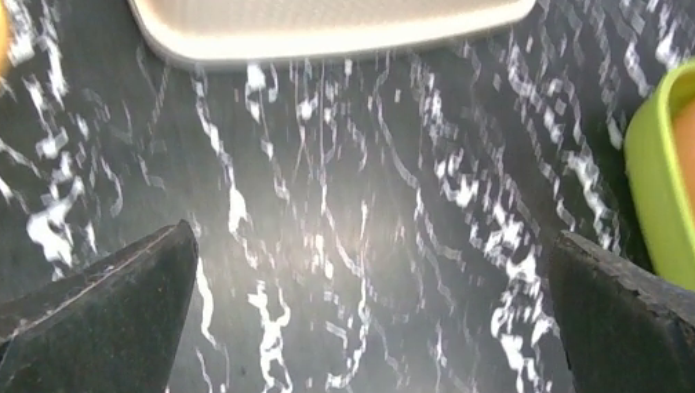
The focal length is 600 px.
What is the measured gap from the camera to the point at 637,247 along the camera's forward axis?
544 mm

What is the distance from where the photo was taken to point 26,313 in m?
0.09

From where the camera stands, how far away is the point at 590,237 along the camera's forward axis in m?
0.54

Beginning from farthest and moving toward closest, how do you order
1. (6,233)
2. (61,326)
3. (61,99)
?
(61,99)
(6,233)
(61,326)

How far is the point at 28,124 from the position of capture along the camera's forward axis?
430mm

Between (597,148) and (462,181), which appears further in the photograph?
(597,148)

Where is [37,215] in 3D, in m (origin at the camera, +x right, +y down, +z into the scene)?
(-0.212, 0.013, 0.419)

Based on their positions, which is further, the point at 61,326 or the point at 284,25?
the point at 284,25

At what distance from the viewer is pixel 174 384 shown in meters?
0.42

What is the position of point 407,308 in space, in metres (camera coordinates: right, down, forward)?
(0.048, 0.087, 0.474)

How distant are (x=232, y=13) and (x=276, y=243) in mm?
171

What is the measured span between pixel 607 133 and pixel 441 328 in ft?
0.85

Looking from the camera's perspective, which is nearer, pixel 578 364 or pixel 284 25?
pixel 578 364

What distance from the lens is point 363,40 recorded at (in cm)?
48.6

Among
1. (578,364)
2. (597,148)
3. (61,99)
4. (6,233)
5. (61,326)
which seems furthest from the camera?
(597,148)

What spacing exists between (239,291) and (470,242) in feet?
0.64

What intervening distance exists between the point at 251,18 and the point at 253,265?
0.18 metres

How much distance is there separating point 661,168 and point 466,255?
0.598 feet

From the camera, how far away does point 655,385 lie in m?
0.09

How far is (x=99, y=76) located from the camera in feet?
1.48

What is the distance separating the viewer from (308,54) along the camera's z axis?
18.97 inches

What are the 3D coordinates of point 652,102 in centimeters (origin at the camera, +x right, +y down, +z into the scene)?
(27.0, -8.3, 50.7)
